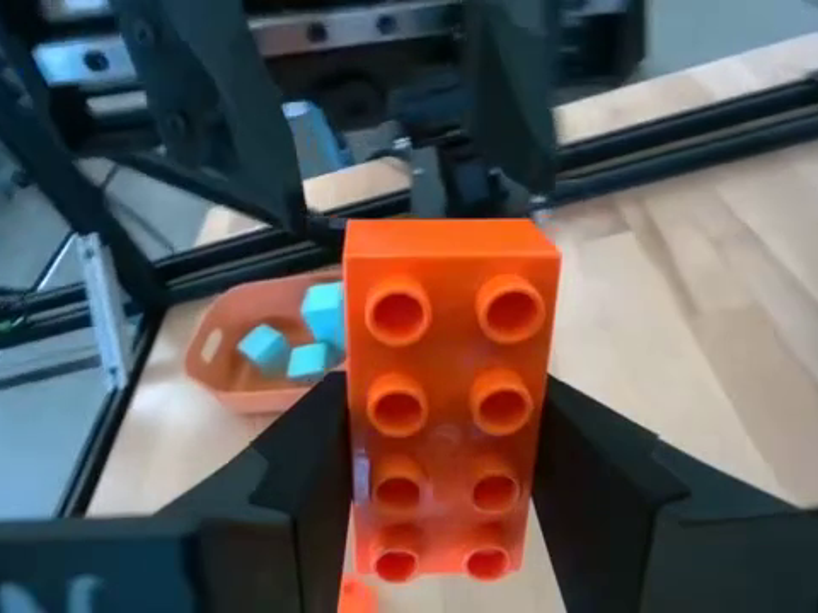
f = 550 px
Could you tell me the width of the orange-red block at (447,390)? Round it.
That'd be about 3 cm.
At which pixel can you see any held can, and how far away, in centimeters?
I can't spot any held can.
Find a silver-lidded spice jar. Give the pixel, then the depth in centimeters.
I can't see the silver-lidded spice jar here.
